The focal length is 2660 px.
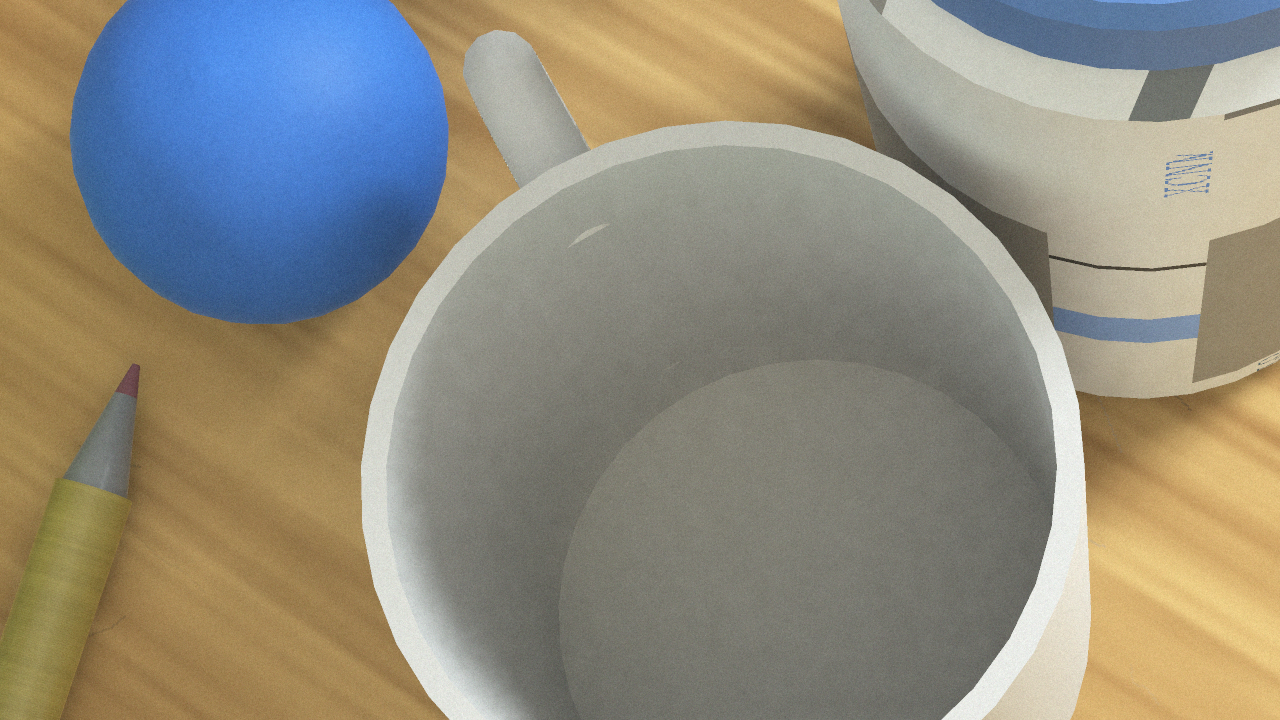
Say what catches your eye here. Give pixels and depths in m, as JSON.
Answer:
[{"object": "ball", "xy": [259, 150], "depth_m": 0.375}]

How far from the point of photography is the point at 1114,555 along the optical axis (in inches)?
15.50

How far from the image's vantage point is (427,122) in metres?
0.392

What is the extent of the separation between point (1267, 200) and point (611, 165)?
76 millimetres

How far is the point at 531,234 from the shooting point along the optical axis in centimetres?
31.7

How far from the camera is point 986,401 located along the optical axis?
1.246 feet

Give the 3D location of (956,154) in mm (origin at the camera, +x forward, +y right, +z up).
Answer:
(310, 37, 24)

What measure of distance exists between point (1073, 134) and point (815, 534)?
12.6 centimetres

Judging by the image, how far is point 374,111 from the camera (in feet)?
1.254

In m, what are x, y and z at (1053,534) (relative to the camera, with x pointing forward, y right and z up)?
(0.291, 0.045, -0.019)

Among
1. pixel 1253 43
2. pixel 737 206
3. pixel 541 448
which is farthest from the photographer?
pixel 541 448

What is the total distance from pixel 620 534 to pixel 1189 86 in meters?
0.153

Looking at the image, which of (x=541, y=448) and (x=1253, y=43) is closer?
(x=1253, y=43)

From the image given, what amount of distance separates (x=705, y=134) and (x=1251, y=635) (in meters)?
0.131

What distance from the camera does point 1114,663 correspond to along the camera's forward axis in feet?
1.279

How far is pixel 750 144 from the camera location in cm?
30.9

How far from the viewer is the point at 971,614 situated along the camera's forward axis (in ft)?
1.283

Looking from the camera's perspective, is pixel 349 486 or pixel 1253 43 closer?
pixel 1253 43
